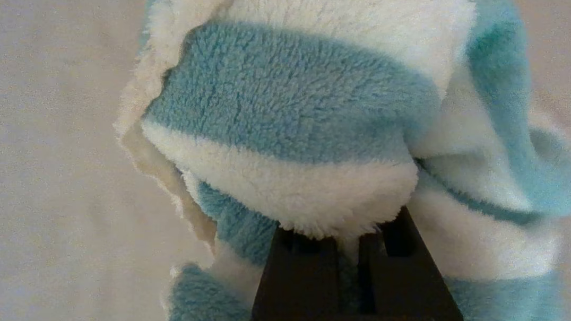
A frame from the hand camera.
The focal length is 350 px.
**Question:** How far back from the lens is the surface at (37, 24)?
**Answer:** It's 242 millimetres away.

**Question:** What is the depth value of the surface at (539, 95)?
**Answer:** Roughly 196 millimetres.

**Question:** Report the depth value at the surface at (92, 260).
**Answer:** Roughly 195 millimetres from the viewpoint.

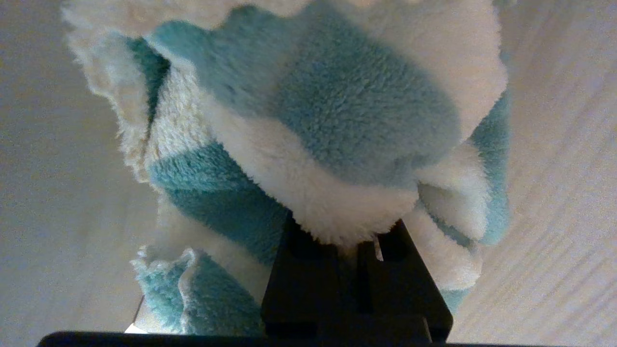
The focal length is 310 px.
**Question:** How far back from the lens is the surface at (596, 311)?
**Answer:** It's 200 millimetres away.

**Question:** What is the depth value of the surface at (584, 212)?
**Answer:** Roughly 184 millimetres.

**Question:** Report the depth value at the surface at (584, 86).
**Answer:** Roughly 166 millimetres from the viewpoint.

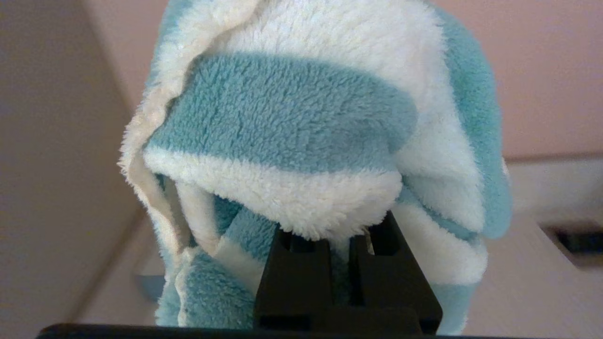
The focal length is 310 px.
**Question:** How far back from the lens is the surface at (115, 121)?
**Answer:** It's 584 millimetres away.

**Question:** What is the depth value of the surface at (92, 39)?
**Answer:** Roughly 516 millimetres.

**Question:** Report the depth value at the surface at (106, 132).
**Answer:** Roughly 557 millimetres from the viewpoint.

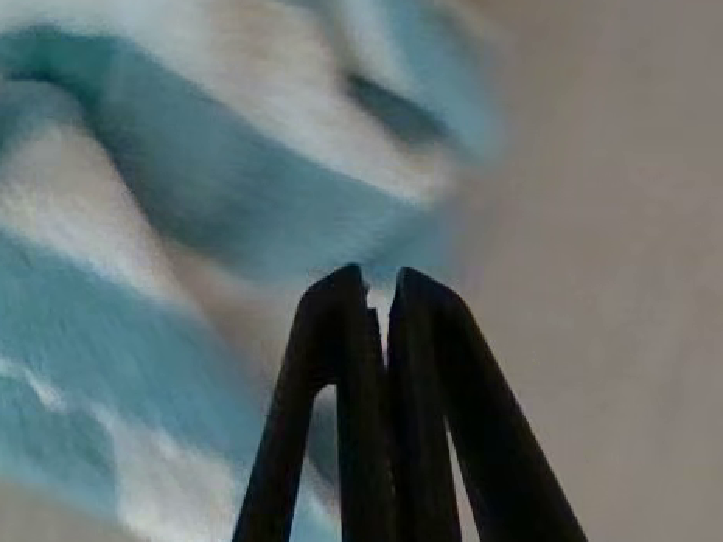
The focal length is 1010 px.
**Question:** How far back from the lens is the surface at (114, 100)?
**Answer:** It's 209 millimetres away.

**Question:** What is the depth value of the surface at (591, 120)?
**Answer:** Roughly 299 millimetres.

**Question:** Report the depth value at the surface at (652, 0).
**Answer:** Roughly 311 millimetres from the viewpoint.

